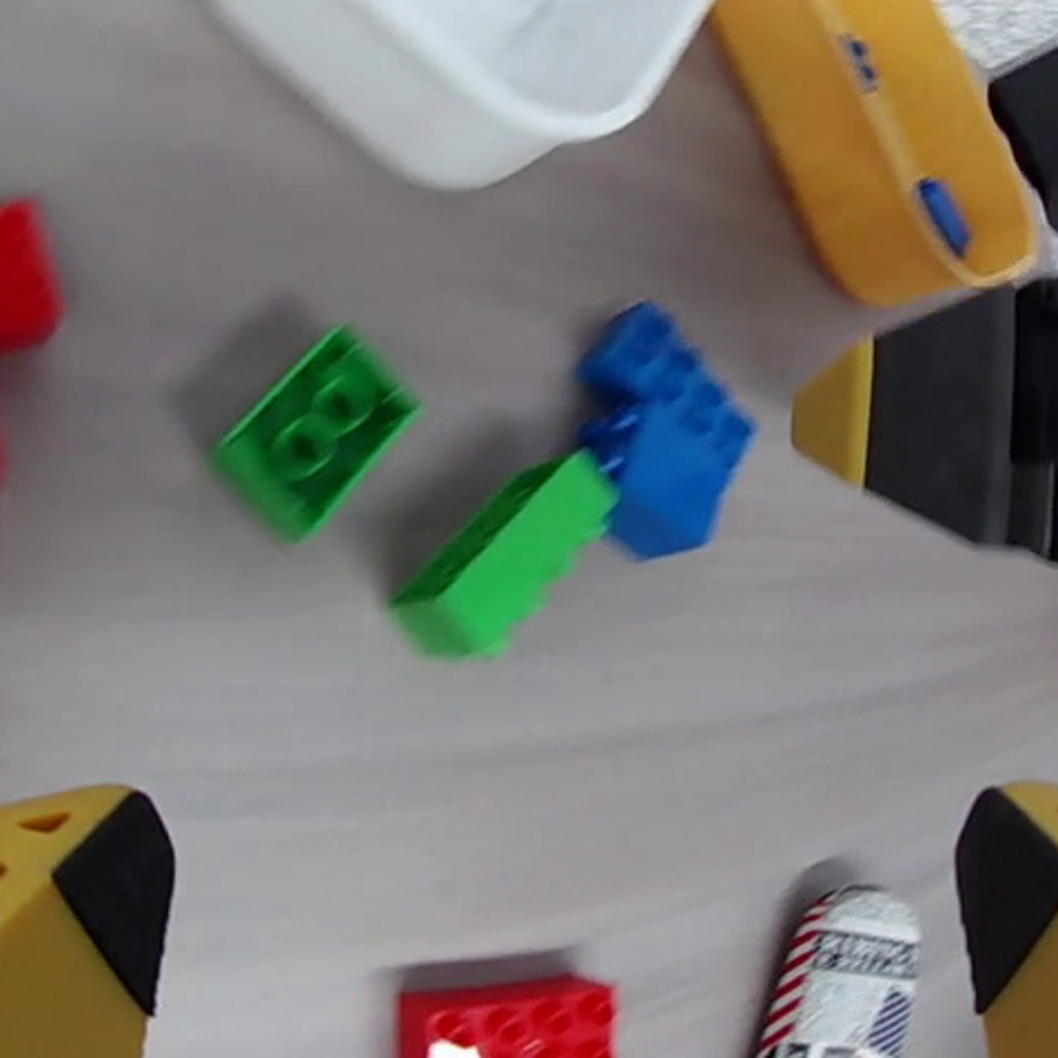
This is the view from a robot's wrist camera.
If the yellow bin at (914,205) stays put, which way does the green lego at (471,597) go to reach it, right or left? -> Right.
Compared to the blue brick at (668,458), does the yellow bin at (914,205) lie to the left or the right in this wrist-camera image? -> Right.
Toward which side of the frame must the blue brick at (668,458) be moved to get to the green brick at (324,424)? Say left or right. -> Left.
